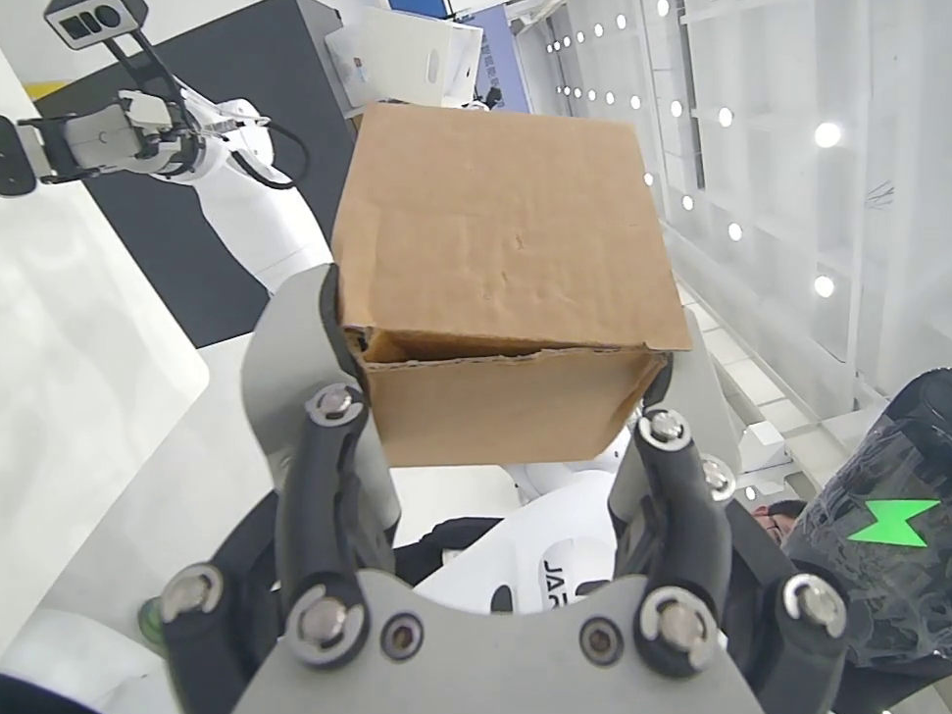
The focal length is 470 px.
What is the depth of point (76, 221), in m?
0.59
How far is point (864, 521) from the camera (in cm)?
29.9
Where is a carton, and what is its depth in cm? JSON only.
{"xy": [507, 248], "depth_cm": 11.1}
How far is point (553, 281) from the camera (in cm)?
10.8
